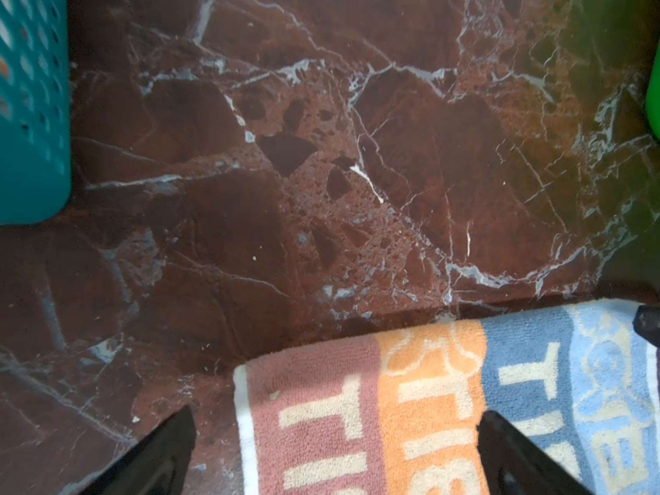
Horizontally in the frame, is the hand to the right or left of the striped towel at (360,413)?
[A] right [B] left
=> B
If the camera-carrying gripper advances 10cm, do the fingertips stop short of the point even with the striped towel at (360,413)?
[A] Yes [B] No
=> B
